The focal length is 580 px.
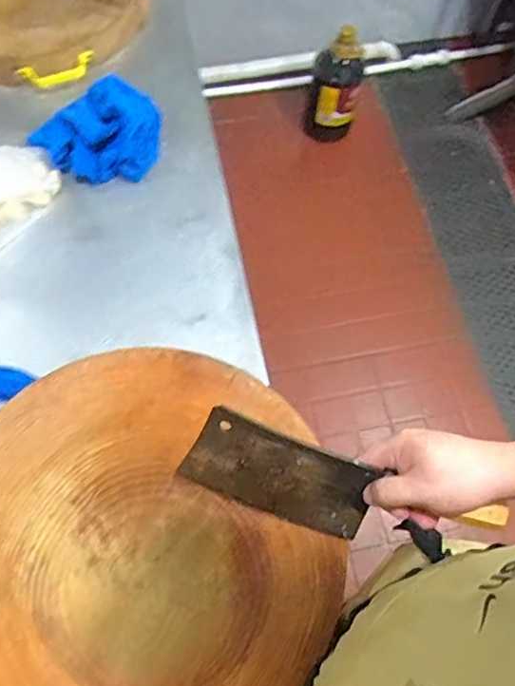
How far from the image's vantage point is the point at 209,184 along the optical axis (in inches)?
31.91

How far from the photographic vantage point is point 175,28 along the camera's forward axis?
2.956ft

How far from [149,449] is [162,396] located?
0.06m

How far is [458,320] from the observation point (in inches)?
71.25

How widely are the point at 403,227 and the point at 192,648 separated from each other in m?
1.57

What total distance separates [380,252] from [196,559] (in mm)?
1479

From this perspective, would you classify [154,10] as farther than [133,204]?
Yes

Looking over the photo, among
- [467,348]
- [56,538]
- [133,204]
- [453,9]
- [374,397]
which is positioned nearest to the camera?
[56,538]

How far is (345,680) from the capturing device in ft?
1.17

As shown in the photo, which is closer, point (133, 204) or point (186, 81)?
point (133, 204)

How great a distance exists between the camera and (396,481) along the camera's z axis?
448 mm

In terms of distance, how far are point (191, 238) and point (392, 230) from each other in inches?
47.57

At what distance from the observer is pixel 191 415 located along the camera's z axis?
59.6 centimetres

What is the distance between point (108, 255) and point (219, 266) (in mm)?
149

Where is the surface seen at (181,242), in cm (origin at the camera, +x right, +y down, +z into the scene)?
(-10.3, -13.5, 78.2)

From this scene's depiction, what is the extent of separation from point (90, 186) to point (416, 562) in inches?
24.54

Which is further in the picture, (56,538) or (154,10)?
(154,10)

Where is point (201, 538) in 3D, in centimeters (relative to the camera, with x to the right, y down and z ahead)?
(-5.3, 18.7, 54.8)

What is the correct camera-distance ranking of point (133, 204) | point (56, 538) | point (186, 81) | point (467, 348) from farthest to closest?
point (467, 348)
point (186, 81)
point (133, 204)
point (56, 538)

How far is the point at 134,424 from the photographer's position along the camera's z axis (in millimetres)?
590

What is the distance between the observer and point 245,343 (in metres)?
0.73

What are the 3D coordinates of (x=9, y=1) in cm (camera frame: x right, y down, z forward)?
(-35.8, -49.1, 83.9)

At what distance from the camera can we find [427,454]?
0.45 metres
